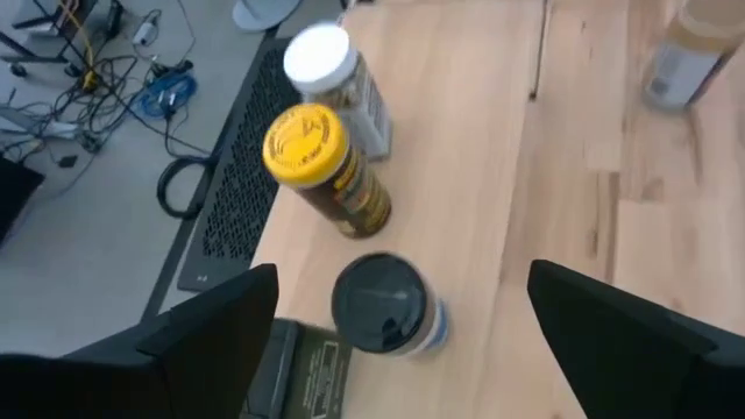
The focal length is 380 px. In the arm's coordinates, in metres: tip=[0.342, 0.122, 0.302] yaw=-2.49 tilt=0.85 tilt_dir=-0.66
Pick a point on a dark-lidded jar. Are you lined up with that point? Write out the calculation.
Dark-lidded jar: pixel (378, 304)
Where the gripper would land if it went straight down: (461, 347)
Offset right in the picture: about -0.025 m
Offset up in the picture: about 0.007 m
Picture right, in the arm's axes = (cos(yaw), sin(yaw)) = (cos(-2.49), sin(-2.49)) = (-0.795, -0.606)
Picture up, in the arm's axes = (-sin(yaw), cos(yaw)) = (0.606, -0.795)
Move = offset right * picture right + offset up * picture up = -0.025 * (-0.795, -0.606) + 0.007 * (0.606, -0.795) = (0.024, 0.010) m
Target = tip + move = (0.342, 0.122) + (0.024, 0.010) = (0.366, 0.132) m
Distance to move = sqrt(0.024^2 + 0.010^2) = 0.026 m
Lined up (within 0.02 m)? 0.026 >= 0.02, so no
